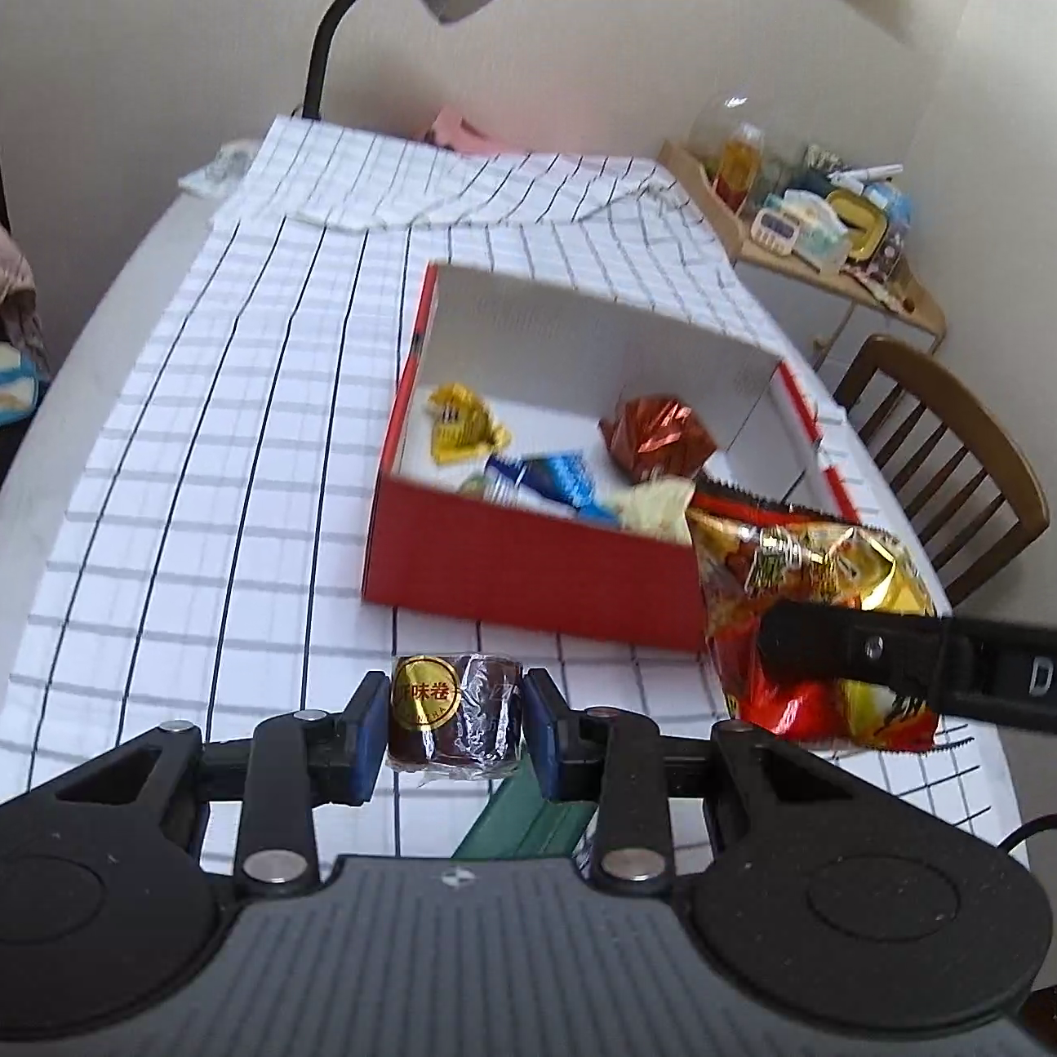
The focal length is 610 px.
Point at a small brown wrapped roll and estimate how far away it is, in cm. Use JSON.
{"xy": [455, 715], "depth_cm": 14.2}
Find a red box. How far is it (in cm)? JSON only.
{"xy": [528, 567], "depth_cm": 29.8}
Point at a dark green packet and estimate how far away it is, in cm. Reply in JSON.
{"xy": [519, 812], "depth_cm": 27.1}
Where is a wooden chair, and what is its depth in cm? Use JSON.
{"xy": [952, 469], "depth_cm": 80.0}
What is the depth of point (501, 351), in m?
0.442
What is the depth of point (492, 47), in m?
0.789
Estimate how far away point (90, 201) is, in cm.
88.0
